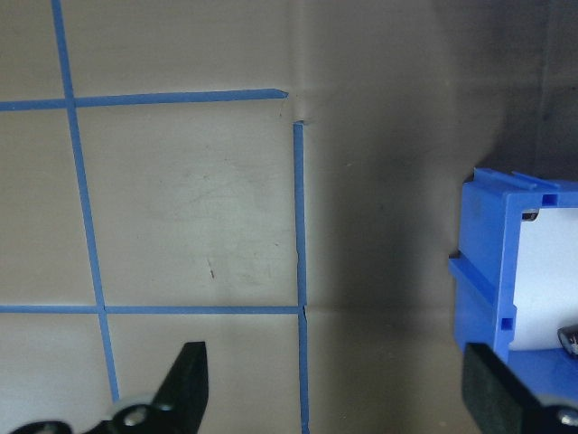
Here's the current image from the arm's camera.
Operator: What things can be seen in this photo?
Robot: A tabletop marked with lines of blue tape, a blue bin with a white inside surface and a dark object in it, and two dark gripper fingers.
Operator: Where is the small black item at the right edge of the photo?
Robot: Inside the blue bin
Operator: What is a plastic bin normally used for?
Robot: It is normally used for holding and sorting small items.
Operator: What depth does the camera see the box at pixel <506, 270> at, in cm? Leave out the unit.
Robot: 31.2
Operator: How far away does point <3, 402> sit from the point where this was shot, in cm? Leave out the unit.
Robot: 54.3
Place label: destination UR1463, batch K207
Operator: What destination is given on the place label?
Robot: The destination is UR1463.
